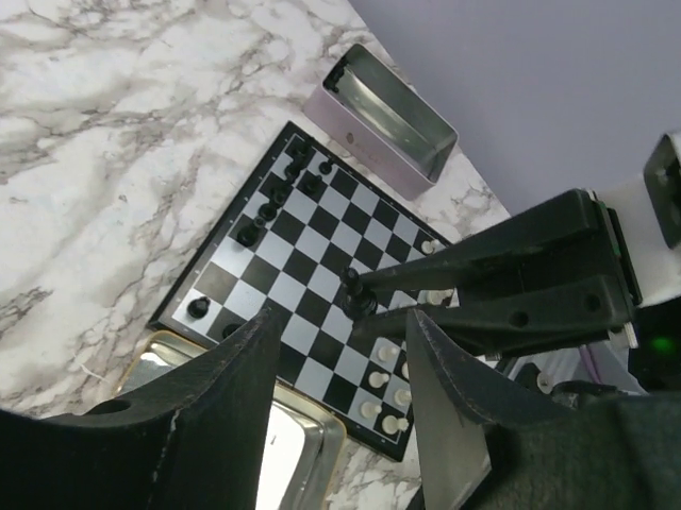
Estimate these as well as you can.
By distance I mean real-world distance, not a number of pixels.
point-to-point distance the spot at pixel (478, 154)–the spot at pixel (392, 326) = 0.58 metres
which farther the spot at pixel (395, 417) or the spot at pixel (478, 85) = The spot at pixel (478, 85)
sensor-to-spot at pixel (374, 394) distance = 0.48 metres
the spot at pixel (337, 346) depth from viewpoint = 0.48 metres
